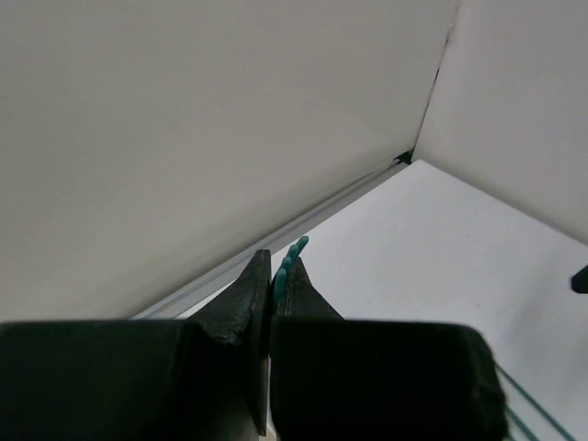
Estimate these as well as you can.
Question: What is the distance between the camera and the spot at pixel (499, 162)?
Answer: Depth: 29.5 inches.

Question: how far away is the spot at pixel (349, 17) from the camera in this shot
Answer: Roughly 19.8 inches.

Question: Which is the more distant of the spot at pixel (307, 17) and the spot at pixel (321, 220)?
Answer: Looks like the spot at pixel (321, 220).

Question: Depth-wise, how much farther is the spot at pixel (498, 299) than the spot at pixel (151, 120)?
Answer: The spot at pixel (498, 299) is farther by 7.7 inches.

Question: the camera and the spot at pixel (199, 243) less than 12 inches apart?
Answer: no

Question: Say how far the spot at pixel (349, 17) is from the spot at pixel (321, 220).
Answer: Just about 13.8 inches.

